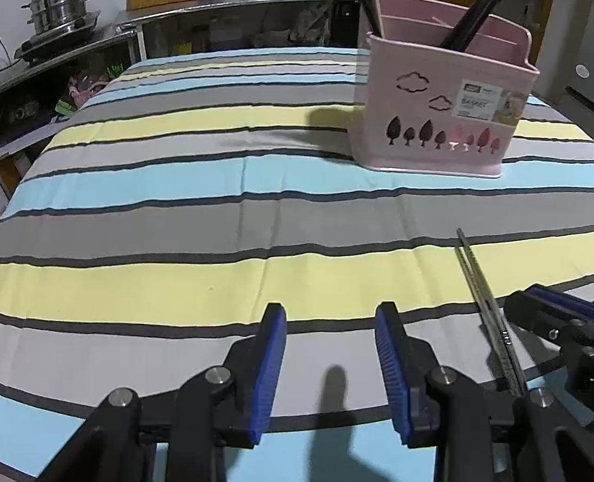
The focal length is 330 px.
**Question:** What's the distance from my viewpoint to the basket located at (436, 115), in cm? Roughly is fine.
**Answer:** 23 cm

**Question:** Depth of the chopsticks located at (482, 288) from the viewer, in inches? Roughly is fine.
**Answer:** 7 in

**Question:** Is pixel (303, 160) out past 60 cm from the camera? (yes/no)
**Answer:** no

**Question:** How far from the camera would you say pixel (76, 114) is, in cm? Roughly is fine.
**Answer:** 35 cm

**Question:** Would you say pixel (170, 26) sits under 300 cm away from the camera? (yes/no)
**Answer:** yes

